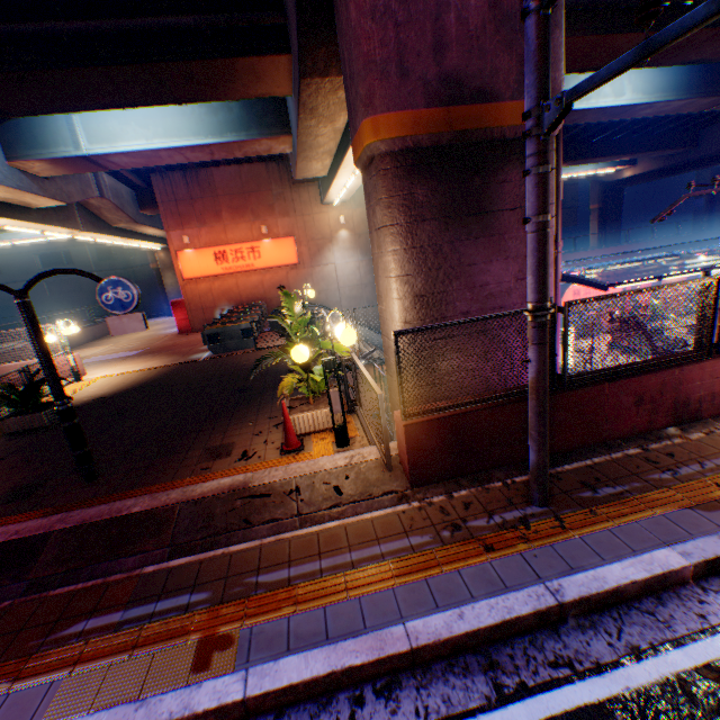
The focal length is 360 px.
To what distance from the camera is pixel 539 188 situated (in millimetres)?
3391

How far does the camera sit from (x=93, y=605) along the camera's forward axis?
3.86 metres

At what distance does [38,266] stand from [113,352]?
3343cm

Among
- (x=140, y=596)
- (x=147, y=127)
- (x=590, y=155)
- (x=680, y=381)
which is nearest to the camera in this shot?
(x=140, y=596)

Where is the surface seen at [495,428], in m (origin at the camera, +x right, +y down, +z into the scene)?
(1.87, 0.94, 4.96)

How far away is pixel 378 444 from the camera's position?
18.5 feet

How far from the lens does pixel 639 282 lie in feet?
51.2

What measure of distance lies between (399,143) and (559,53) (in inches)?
112

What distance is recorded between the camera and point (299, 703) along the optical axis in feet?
9.53

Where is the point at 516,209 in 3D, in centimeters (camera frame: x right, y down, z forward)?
(259, -248, 595)

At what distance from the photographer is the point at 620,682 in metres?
2.77

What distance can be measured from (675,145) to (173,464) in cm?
4005

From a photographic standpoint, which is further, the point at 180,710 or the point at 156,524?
the point at 156,524

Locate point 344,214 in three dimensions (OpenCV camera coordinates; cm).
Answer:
(-92, -880, 2173)

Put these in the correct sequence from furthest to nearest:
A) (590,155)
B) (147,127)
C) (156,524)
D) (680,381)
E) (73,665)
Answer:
(590,155), (147,127), (680,381), (156,524), (73,665)

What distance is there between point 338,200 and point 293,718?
2023 cm

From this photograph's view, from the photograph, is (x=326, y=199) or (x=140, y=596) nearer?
(x=140, y=596)

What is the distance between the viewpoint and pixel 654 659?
9.44 feet

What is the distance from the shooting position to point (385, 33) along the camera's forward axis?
16.3ft

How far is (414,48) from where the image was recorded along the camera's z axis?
199 inches

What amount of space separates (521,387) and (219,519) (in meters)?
4.38

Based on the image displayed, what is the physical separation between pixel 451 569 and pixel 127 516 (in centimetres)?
430

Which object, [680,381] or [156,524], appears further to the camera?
[680,381]
